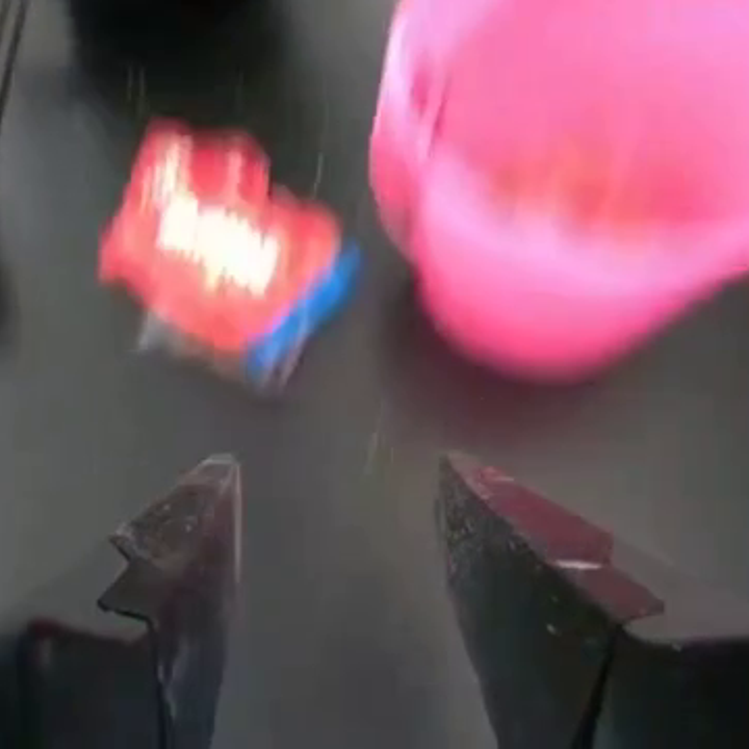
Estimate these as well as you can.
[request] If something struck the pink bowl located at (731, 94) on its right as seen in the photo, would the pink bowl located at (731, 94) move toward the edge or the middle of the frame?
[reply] the middle
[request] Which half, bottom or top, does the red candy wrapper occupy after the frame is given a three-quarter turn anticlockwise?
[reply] top
